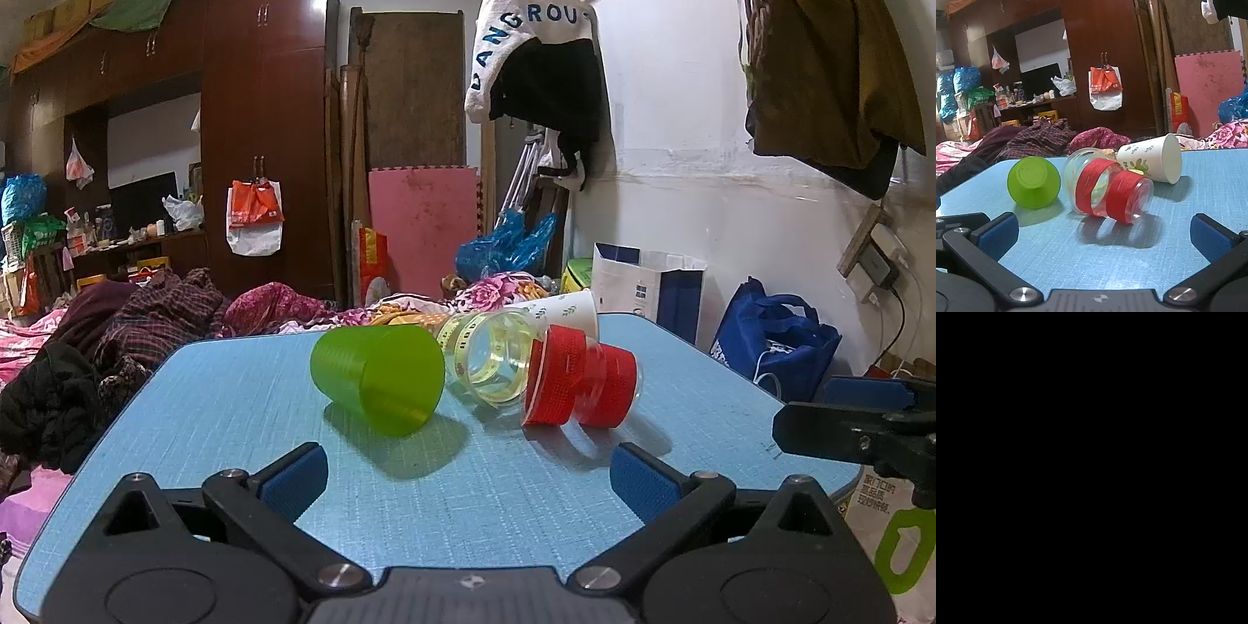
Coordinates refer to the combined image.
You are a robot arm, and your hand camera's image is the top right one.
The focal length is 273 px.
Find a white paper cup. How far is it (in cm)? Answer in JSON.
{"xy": [1153, 161], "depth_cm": 35.1}
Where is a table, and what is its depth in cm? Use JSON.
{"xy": [1217, 192], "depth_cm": 33.0}
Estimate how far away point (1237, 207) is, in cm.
28.5
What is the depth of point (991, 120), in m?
3.121
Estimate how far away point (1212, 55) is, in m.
2.523
